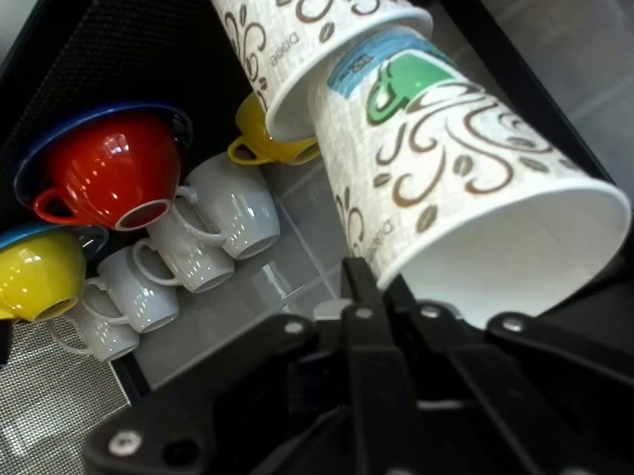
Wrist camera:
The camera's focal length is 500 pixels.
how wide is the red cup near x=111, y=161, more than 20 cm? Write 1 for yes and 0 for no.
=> 0
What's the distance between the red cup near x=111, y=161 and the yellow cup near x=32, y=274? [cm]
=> They're about 16.4 cm apart.
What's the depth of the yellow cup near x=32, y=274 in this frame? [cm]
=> About 43.4 cm.
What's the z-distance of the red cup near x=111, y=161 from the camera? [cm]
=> I'd estimate 33.6 cm.
